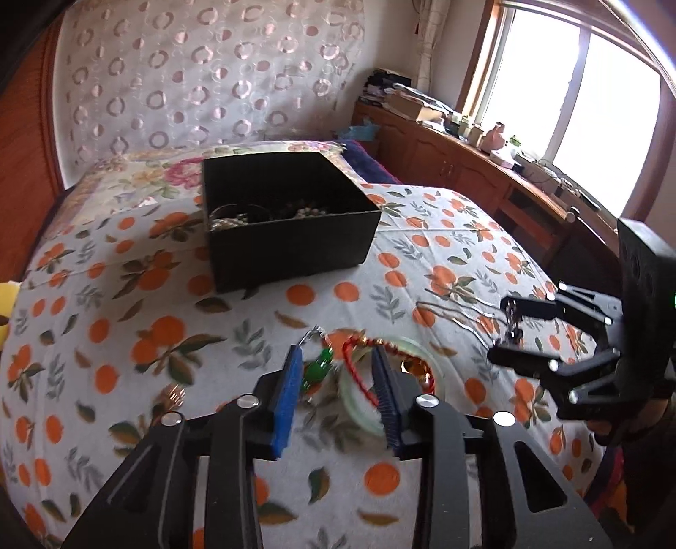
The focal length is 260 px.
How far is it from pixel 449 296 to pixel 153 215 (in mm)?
313

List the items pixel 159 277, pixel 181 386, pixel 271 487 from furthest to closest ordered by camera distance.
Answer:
pixel 159 277, pixel 181 386, pixel 271 487

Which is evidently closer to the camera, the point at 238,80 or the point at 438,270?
the point at 438,270

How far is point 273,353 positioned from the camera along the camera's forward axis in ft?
0.511

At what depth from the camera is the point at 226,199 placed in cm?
23.5

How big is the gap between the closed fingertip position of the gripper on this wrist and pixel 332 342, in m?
0.040

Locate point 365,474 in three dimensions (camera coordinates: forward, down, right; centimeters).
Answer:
(11.5, 10.3, 1.5)

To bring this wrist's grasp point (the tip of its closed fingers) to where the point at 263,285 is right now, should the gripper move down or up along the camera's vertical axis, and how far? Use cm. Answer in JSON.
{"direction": "up", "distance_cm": 3.6}

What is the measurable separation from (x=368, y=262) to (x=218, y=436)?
197mm

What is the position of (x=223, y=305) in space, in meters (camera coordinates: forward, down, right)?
(0.171, 0.013, -0.081)

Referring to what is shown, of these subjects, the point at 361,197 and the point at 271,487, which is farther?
the point at 361,197

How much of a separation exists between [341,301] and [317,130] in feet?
6.973

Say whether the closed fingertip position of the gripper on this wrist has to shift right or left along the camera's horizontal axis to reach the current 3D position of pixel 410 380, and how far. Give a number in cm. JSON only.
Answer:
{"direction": "right", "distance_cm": 2.7}

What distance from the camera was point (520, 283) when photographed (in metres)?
0.274

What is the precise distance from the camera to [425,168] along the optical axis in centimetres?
147.1

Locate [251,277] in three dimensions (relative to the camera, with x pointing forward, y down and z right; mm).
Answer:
(179, -7, -62)

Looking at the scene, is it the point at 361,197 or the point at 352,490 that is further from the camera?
the point at 361,197

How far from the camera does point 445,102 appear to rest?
1523 millimetres

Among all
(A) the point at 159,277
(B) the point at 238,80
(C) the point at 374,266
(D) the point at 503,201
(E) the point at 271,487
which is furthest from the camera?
(B) the point at 238,80

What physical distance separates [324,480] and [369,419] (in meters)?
0.046

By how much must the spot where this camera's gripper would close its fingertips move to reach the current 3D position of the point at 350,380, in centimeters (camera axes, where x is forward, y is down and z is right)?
(2.3, 2.2, 0.8)

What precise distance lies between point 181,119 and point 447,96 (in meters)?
1.991

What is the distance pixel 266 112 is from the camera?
5.276 feet

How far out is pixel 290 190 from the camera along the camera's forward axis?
0.866 feet

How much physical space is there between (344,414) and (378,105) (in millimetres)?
2206

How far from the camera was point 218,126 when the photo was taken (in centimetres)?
151.2

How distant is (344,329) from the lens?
0.180 m
